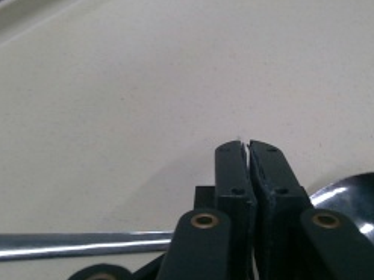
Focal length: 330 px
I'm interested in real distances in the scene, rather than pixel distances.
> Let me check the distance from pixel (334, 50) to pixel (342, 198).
88 mm
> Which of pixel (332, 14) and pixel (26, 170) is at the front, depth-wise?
pixel (26, 170)
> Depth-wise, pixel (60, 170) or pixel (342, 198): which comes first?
pixel (342, 198)
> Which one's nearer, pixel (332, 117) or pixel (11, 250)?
pixel (11, 250)
